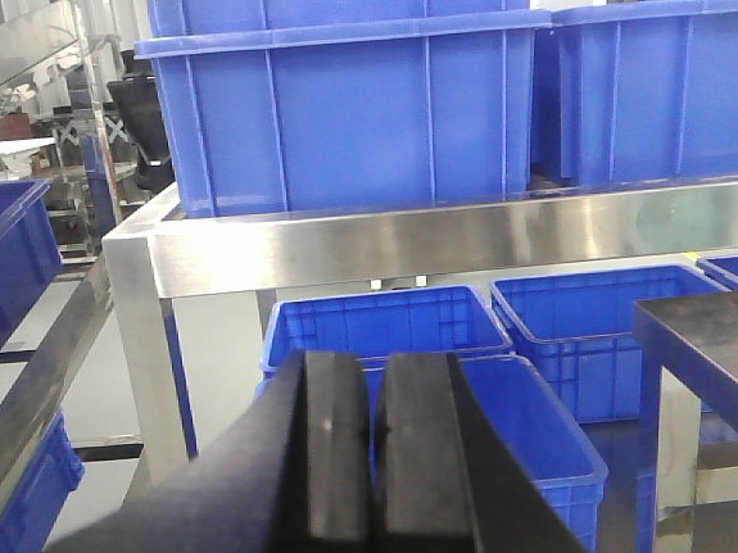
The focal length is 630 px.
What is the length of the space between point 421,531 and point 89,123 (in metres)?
1.209

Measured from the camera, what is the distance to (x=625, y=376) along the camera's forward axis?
109.0 cm

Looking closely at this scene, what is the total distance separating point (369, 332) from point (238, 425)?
1225 mm

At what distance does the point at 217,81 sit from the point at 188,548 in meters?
0.519

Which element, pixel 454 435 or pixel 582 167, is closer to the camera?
pixel 454 435

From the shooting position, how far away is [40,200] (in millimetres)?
1049

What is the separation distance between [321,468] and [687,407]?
56.0cm

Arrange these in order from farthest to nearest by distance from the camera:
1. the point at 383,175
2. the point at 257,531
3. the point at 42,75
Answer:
the point at 42,75 → the point at 383,175 → the point at 257,531

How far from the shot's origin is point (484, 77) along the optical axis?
0.542 meters

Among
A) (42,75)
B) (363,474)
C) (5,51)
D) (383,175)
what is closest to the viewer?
(363,474)

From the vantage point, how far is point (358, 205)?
571mm

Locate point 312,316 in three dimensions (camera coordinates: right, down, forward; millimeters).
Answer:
(-115, 81, 1292)

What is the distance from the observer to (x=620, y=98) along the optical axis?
578 mm

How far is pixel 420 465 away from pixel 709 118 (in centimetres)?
62.1

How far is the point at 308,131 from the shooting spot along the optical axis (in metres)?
0.552

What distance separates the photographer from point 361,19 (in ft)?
1.721

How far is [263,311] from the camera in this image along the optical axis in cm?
129.1

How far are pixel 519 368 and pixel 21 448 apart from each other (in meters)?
0.702

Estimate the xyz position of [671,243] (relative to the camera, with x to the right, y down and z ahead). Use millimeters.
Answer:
(262, -29, 557)

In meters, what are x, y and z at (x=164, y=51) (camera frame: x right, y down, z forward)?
(-0.166, -0.183, 0.508)

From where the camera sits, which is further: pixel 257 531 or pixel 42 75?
pixel 42 75

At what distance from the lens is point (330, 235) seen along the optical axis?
529 millimetres

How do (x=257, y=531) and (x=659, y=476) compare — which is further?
(x=659, y=476)
